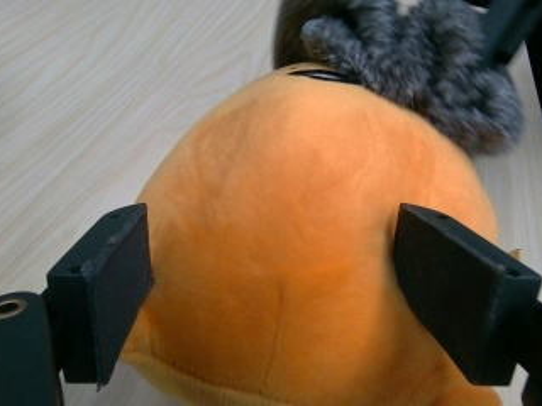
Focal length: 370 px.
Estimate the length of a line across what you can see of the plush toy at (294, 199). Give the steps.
True size ≈ 10.5 cm
Edge pixels: (145, 188), (493, 214)
Size in the image = √((493 - 145)² + (214 - 188)²) = 349 px
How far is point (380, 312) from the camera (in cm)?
9.0
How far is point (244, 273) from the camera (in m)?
0.093
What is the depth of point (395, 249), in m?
0.095
